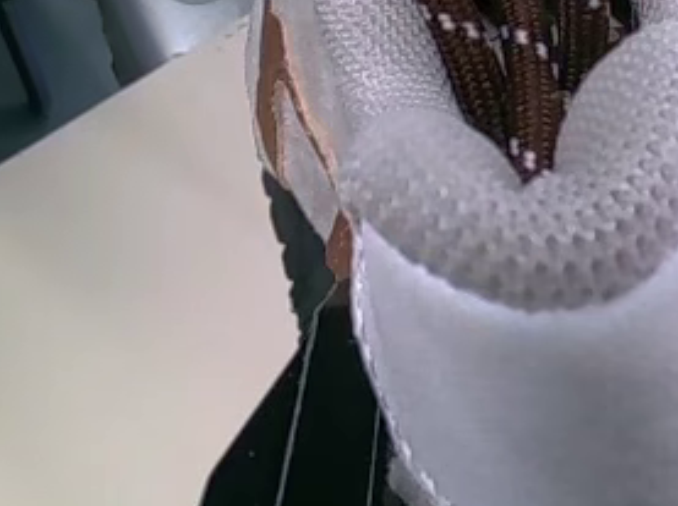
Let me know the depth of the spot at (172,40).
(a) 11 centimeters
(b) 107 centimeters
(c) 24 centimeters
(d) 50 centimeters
d
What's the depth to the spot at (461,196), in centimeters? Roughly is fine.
5 centimeters
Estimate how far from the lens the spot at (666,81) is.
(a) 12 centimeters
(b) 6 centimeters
b
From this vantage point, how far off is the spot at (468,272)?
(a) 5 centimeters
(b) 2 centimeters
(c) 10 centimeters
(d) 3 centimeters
a
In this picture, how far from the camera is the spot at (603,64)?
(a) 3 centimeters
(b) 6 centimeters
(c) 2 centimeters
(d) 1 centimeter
b
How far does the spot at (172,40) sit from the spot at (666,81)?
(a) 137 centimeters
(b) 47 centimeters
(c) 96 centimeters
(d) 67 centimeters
b
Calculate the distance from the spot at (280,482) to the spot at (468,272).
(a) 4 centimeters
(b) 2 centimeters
b
